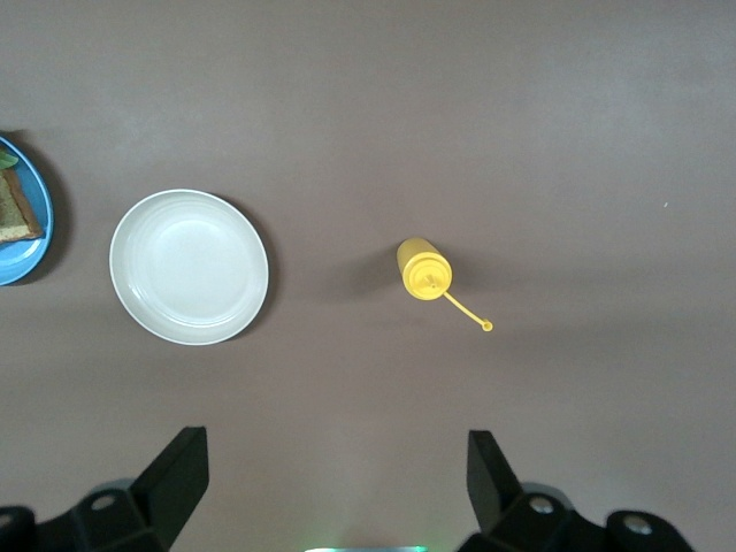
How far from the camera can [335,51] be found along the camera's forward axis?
20.30 inches

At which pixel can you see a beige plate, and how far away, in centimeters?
[190, 267], 56.9 centimeters

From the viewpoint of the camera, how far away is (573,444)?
620 mm

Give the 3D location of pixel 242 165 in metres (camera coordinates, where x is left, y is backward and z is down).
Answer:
(0.158, -0.545, -0.139)

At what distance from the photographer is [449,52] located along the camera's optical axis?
1.686ft

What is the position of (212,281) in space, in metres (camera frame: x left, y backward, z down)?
(0.204, -0.571, 0.004)

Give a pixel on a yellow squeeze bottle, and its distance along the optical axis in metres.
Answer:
(426, 269), 0.426 metres

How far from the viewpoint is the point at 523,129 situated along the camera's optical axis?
53.1 centimetres

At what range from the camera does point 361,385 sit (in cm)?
60.5

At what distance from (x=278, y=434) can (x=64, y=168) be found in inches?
17.45

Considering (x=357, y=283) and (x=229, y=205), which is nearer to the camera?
(x=229, y=205)

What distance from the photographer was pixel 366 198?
551 mm

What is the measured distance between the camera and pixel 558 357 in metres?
0.593

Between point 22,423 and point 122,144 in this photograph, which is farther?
point 22,423

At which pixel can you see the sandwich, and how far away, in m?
[14,214], 0.545 m

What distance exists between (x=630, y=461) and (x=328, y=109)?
0.631 metres

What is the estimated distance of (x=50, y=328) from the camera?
0.596 metres

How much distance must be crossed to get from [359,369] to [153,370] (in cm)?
28.3

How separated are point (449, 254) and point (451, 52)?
238 mm

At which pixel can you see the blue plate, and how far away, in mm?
(28, 257), 563 mm

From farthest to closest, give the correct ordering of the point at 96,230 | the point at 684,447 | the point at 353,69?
the point at 684,447
the point at 96,230
the point at 353,69
